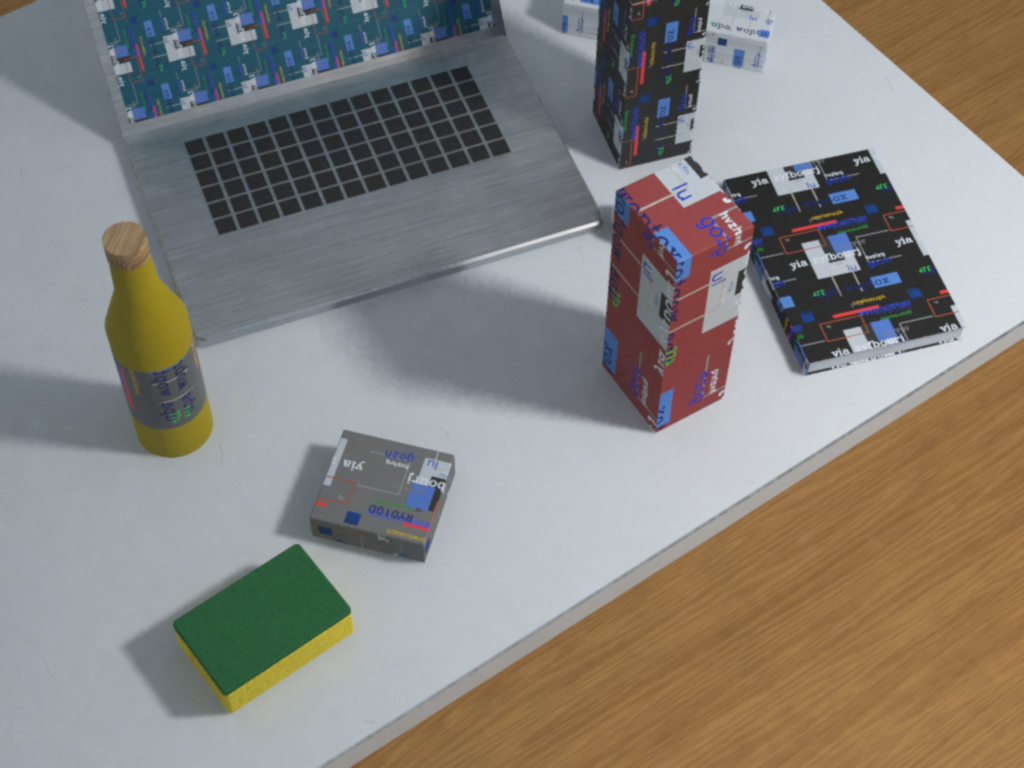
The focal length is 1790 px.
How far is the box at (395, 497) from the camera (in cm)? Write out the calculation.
Real size ≈ 9.2 cm
Opposite edges: (324, 481), (442, 509)
Size in the image = √((442 - 324)² + (509 - 481)²) = 121 px
Depth = focal length · real size / size in the image = 1790 · 9.2 / 121 = 136.1 cm
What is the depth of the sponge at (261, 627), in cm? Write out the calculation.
Real size ≈ 11.2 cm
Opposite edges: (198, 670), (330, 582)
Size in the image = √((330 - 198)² + (670 - 582)²) = 159 px
Depth = focal length · real size / size in the image = 1790 · 11.2 / 159 = 126.1 cm
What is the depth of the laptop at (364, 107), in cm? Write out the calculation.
Real size ≈ 35.8 cm
Opposite edges: (136, 176), (519, 62)
Size in the image = √((519 - 136)² + (176 - 62)²) = 400 px
Depth = focal length · real size / size in the image = 1790 · 35.8 / 400 = 160.2 cm
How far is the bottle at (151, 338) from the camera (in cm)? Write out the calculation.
Real size ≈ 5.9 cm
Opposite edges: (111, 350), (190, 327)
Size in the image = √((190 - 111)² + (350 - 327)²) = 82 px
Depth = focal length · real size / size in the image = 1790 · 5.9 / 82 = 128.8 cm
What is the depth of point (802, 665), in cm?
195.7
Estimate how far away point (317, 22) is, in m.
1.58
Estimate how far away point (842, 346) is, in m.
1.43
